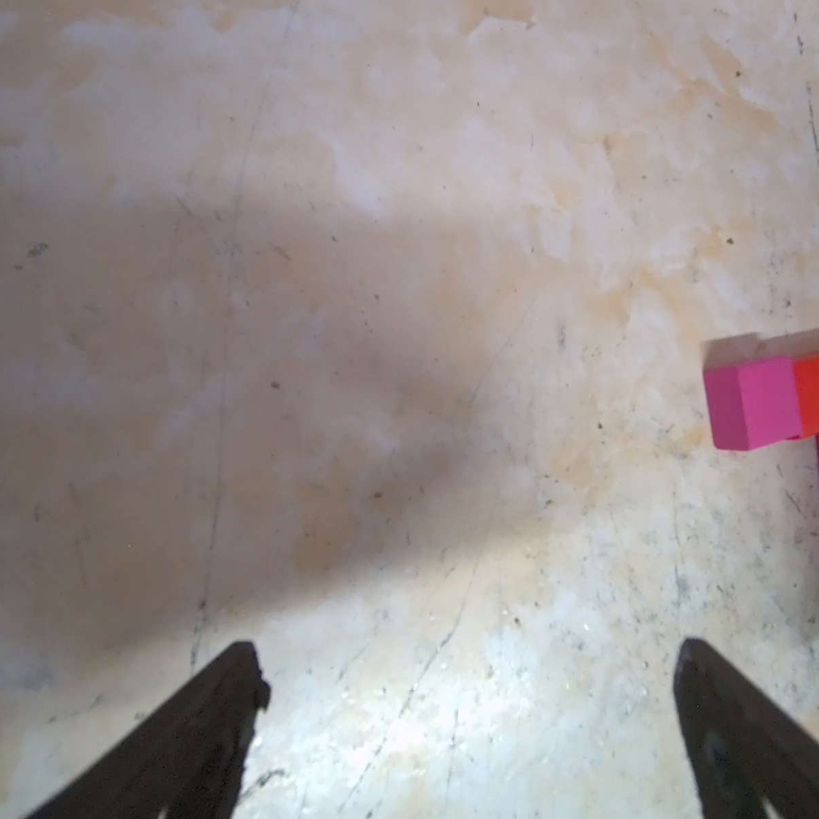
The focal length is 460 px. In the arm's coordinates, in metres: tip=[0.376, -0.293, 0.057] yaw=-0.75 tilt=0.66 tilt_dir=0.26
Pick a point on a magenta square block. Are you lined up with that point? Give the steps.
Magenta square block: at (755, 416)
Where the gripper would land if it went straight down: (407, 599)
Gap right in the picture ≈ 0.126 m
Gap up in the picture ≈ 0.051 m
Picture right, in the arm's axes = (cos(yaw), sin(yaw)) = (cos(-0.75), sin(-0.75)) = (0.732, -0.682)
Picture up, in the arm's axes = (-sin(yaw), cos(yaw)) = (0.682, 0.732)
Move = gap right × picture right + gap up × picture up = 0.126 × (0.732, -0.682) + 0.051 × (0.682, 0.732) = (0.127, -0.049) m
Goal = tip + move = (0.376, -0.293) + (0.127, -0.049) = (0.503, -0.342) m
Length of the move = √(0.127² + (-0.049)²) = 0.136 m
Lined up (within 0.02 m)? 0.136 ≥ 0.02, so no
